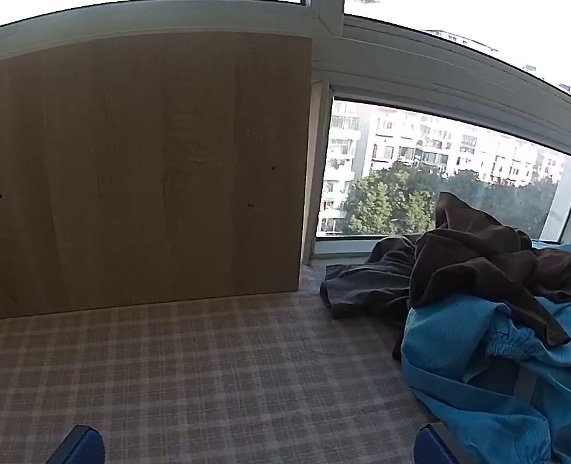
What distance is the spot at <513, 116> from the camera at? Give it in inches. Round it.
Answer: 27 in
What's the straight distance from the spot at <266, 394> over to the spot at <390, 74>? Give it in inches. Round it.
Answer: 21 in
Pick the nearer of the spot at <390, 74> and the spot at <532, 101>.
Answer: the spot at <390, 74>
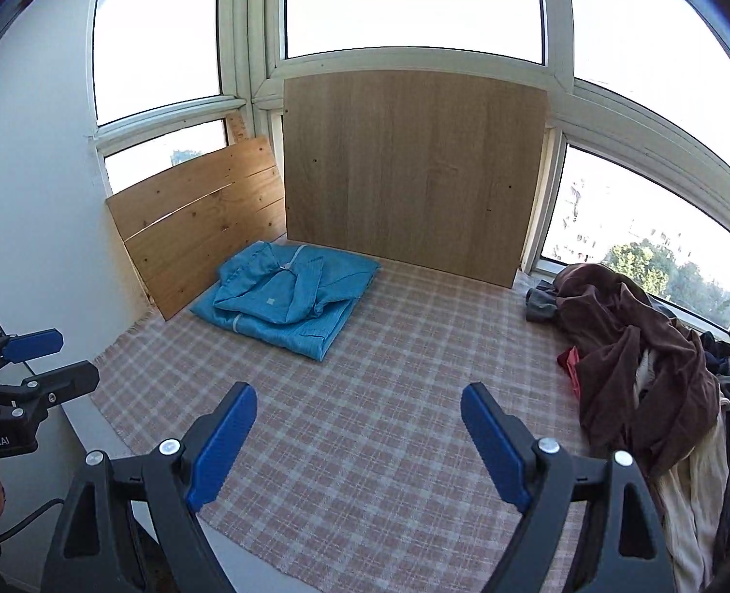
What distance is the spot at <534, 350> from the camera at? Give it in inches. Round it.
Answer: 17 in
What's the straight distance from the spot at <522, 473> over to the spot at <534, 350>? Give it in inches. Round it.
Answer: 17 in
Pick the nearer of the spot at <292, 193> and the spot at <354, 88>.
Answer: the spot at <354, 88>
